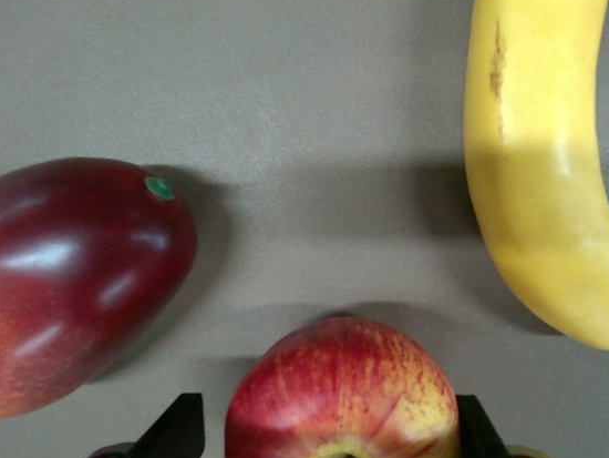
Going by the picture, should the banana be shifted left or right to make it less off-centre?
Answer:
left
If you subtract the horizontal image position of the apple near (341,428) from that of the banana, measured from the left edge, is the result positive?
Answer:
yes
If y counts upward from the bottom of the image, does min(y of the apple, y of the banana) equal the y of the apple?
Answer:
yes
